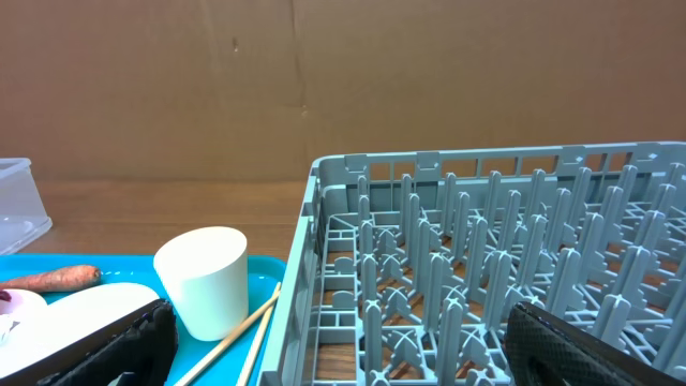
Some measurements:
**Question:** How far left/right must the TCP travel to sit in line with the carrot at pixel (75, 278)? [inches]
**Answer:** 11.5 in to the left

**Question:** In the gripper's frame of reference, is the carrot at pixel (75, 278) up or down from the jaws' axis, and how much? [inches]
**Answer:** 6.8 in down

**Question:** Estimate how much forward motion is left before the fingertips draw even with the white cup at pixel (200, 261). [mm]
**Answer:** 168 mm

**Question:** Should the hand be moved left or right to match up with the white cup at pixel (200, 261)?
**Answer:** left

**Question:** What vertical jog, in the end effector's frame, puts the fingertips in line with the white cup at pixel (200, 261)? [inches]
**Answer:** 4.0 in down

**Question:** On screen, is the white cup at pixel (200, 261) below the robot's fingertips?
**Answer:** no

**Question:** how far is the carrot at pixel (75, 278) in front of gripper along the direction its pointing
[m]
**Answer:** 0.231 m

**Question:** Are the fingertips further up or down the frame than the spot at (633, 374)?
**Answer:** up

